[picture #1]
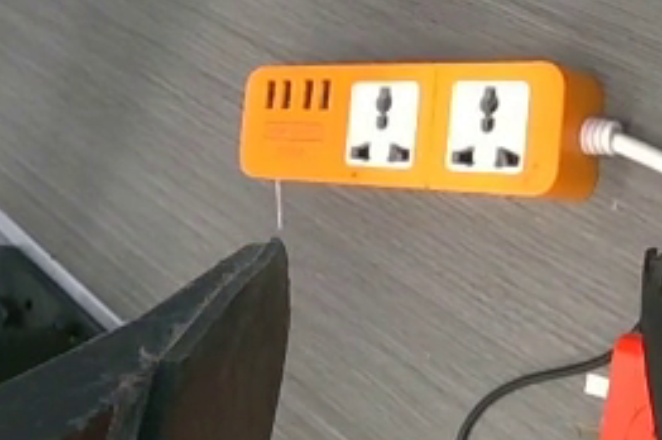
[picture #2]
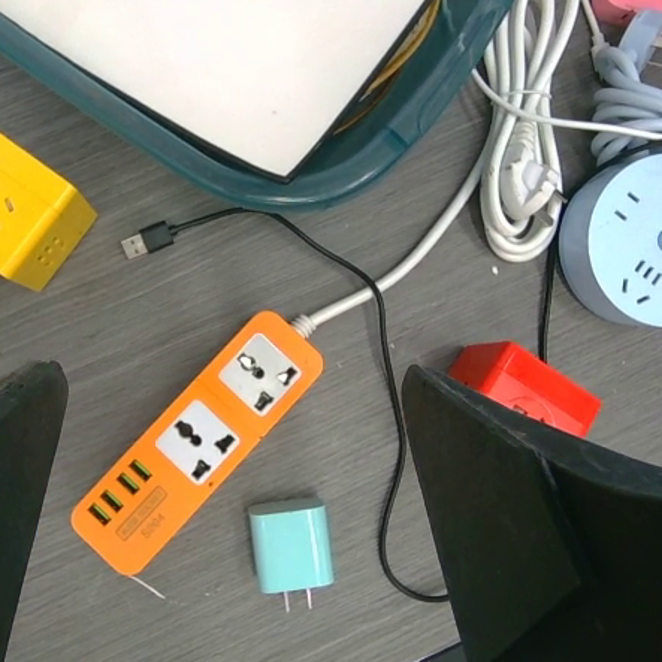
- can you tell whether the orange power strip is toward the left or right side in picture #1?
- right
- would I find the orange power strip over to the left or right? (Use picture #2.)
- left
